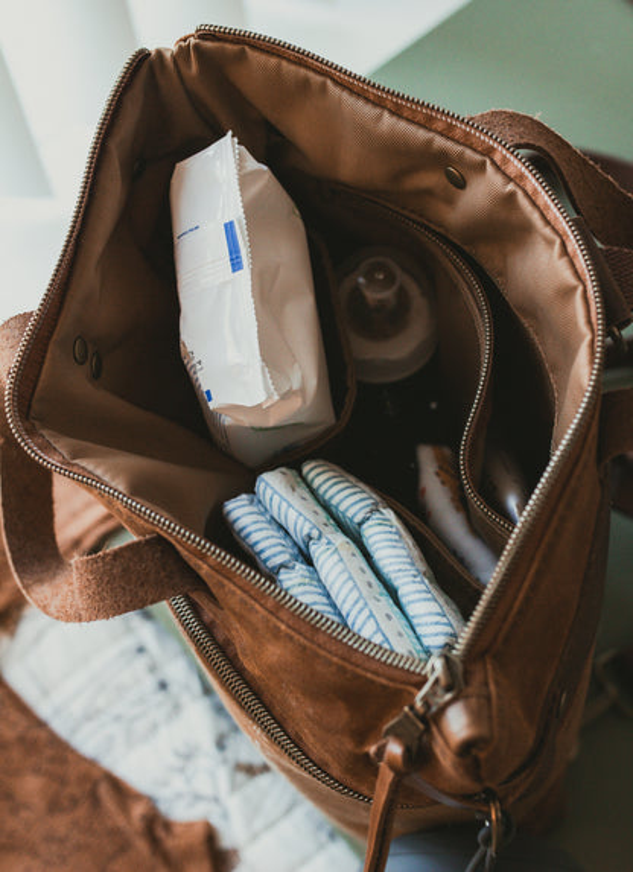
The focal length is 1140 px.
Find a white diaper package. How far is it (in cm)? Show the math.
Position in the image: (247, 303)
Endpoints: (216, 142), (274, 455)
Apparent size = √((274 - 216)² + (455 - 142)²) = 318 px
Real size ≈ 18.0 cm
Distance = focal length · real size / apparent size = 1140 · 18.0 / 318 = 64.5 cm
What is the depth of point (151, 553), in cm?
55.8
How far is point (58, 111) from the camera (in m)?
0.875
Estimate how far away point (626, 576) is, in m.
0.755
